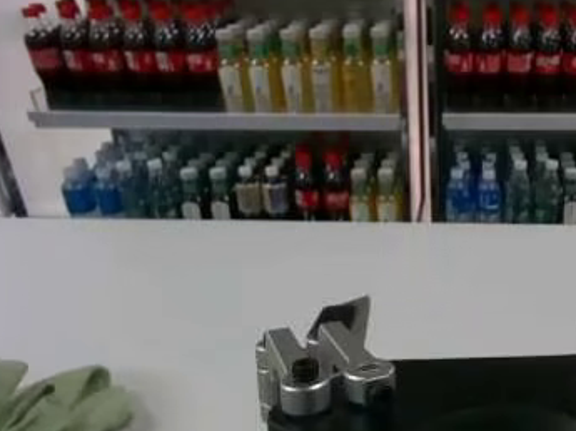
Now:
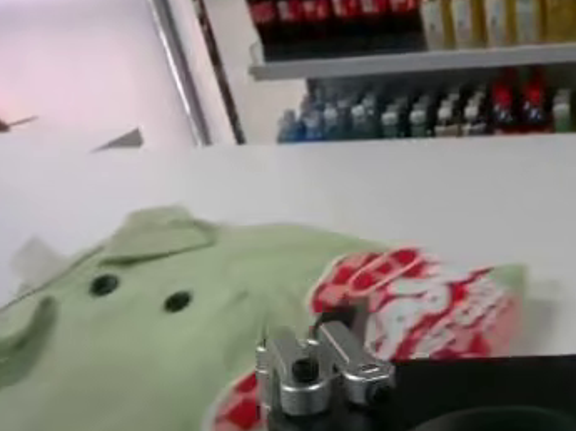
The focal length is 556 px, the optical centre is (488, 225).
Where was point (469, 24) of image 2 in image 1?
[268, 90]
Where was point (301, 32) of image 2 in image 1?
[90, 83]
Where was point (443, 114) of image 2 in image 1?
[243, 172]
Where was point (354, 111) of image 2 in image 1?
[150, 164]
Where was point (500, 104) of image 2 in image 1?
[300, 166]
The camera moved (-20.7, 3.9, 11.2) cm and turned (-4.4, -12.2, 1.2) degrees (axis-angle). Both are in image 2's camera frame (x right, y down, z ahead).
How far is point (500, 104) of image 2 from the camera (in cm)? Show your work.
Same point in image 1: (300, 166)
Lens distortion: small
Without the rotation = (300, 166) rotated by (4.4, 12.2, -1.2) degrees = (422, 129)
Disparity in x = 422 − 500 = -78 px
Pixels from centre = 422 − 488 = -66 px
Depth = (focal length × move right − pixels from centre × move ahead) / disparity = (556 × (-20.7) − (-66) × 11.2) / (-78) = (-11509.2 − (-739.2)) / (-78) = -10770 / (-78) = 138.1 cm
